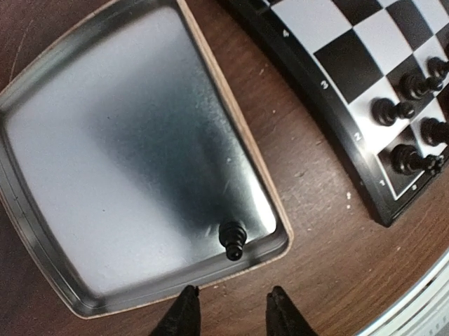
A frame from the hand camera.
How far left/right must the TCP travel to sit in line with the silver rectangular metal tray at (130, 155)?
5.7cm to the left
How far away from the fingertips is the toppled black pawn at (386, 112)?
11.5cm
up or down in the cam view to aim at the silver rectangular metal tray at (130, 155)
up
